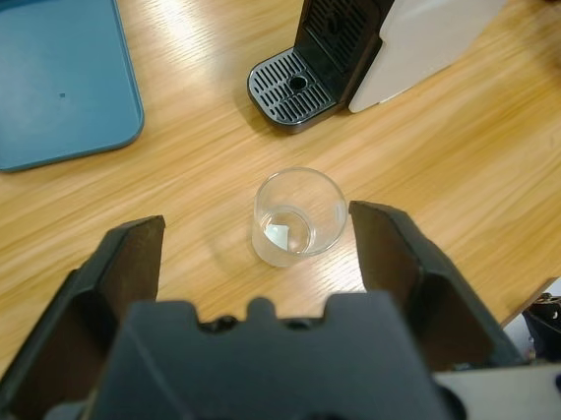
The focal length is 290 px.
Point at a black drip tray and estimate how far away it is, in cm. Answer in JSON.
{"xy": [286, 91], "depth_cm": 31.1}
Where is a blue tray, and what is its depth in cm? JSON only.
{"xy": [54, 92], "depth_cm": 31.5}
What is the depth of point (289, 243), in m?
0.297
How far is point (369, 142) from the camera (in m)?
0.331
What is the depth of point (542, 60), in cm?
38.2
